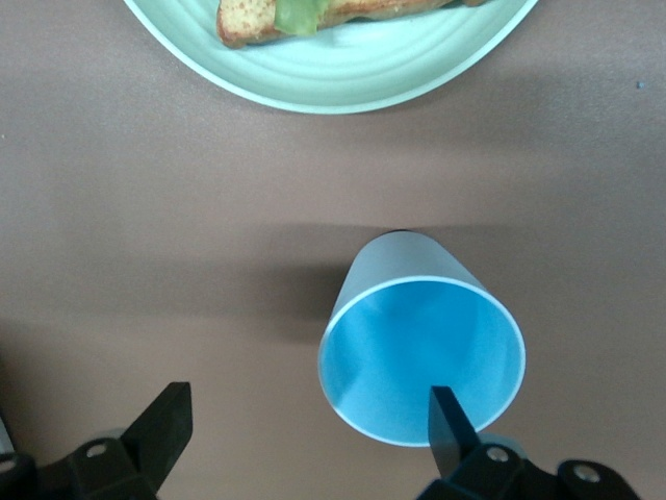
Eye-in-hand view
the cup L/R of the jaws = Right.
the cup depth = 23.3 centimetres.
vertical gripper jog to the cup in wrist frame = Up 1.6 centimetres.
